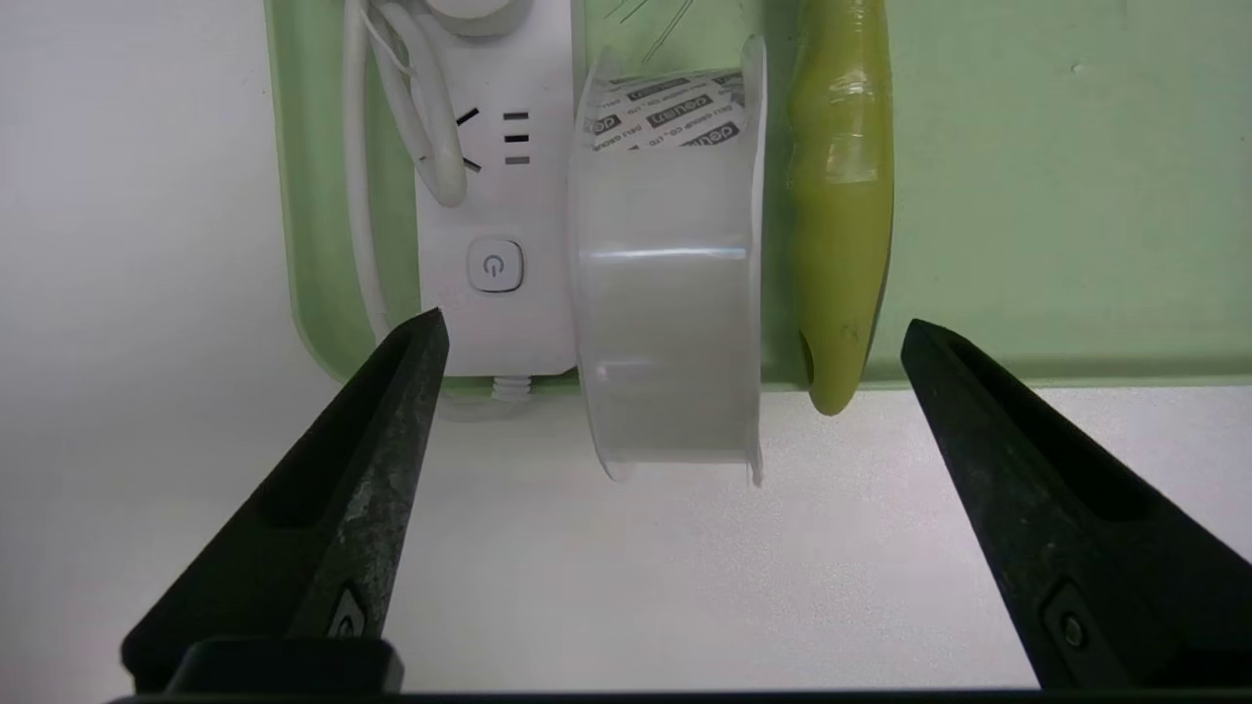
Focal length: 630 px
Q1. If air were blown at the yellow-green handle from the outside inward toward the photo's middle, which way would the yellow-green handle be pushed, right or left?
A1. left

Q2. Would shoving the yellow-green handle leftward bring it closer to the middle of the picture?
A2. yes

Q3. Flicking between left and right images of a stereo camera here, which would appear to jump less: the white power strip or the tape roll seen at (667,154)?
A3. the white power strip

